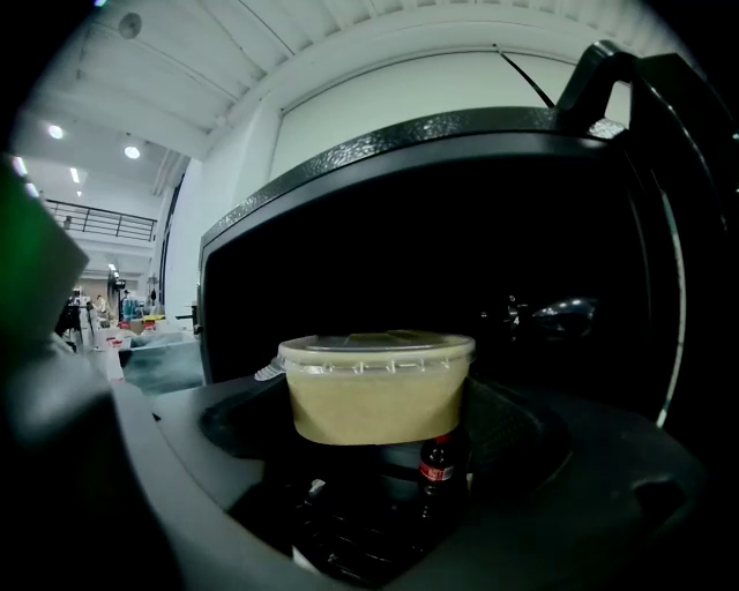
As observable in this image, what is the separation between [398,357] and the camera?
0.066 meters

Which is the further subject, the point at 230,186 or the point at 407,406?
the point at 230,186

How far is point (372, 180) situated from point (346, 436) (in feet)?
0.384

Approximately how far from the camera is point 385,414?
6.6cm

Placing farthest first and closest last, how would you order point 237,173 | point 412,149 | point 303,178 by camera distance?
point 237,173
point 303,178
point 412,149

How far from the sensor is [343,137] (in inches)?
30.69

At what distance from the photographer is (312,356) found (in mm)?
67

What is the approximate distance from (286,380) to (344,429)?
0.033m

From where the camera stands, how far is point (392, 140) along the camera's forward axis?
6.8cm

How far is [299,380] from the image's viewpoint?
0.064 metres

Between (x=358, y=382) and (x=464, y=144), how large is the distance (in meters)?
0.108

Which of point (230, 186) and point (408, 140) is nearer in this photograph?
point (408, 140)

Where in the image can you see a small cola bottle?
(434, 466)

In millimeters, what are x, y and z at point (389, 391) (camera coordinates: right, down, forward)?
(6, 41, 65)

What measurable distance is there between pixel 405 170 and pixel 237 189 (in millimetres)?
1274

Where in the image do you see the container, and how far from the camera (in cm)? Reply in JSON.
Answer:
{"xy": [377, 391], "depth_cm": 6.5}

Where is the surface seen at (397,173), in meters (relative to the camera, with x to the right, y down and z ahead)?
(0.010, -0.052, 0.069)

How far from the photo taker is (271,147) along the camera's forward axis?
0.992 m

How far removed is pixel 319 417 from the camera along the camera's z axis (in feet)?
0.211
